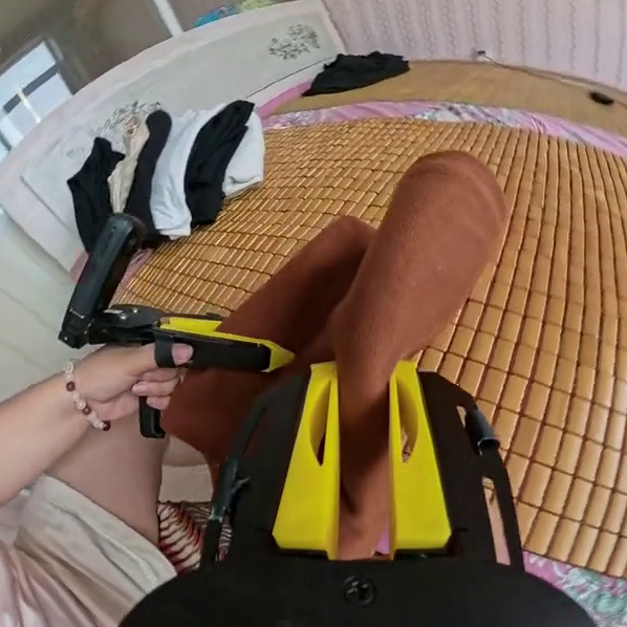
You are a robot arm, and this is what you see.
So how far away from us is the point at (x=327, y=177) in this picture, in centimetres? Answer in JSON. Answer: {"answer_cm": 64.8}
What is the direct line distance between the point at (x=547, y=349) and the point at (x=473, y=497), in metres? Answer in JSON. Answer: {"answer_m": 0.313}
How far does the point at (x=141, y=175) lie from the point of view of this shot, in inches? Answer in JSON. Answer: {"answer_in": 24.0}
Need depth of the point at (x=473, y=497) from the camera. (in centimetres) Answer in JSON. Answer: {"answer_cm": 5.4}
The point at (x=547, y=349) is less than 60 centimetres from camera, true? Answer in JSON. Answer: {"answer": true}
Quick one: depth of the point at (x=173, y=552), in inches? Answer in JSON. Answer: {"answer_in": 11.3}
